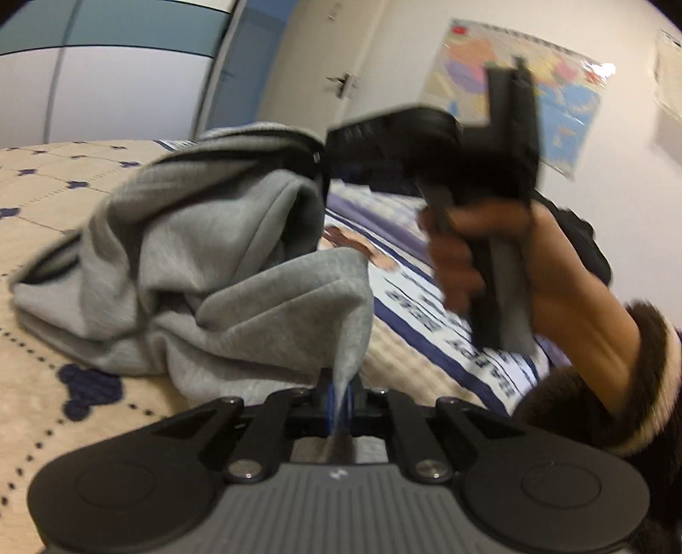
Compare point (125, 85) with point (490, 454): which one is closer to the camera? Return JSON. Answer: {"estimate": "point (490, 454)"}
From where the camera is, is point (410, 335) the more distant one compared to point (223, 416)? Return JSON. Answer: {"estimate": true}
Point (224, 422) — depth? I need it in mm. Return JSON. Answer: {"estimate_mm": 79}
